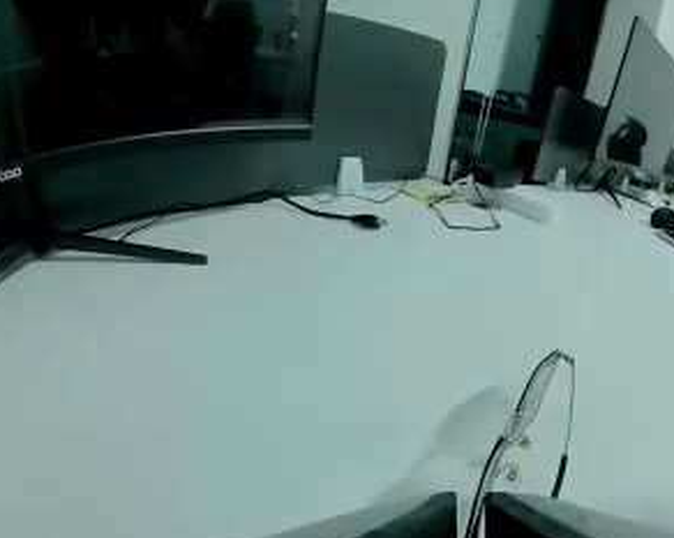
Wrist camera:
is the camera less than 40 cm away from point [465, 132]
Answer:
no
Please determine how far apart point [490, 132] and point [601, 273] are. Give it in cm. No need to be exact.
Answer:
Estimated: 92 cm.
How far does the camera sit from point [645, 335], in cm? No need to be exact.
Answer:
Estimated at 25 cm.
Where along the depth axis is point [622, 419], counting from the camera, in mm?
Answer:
Around 167 mm.
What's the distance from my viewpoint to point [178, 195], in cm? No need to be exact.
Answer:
Roughly 48 cm.
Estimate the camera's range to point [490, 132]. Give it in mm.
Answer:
Estimated at 1125 mm.
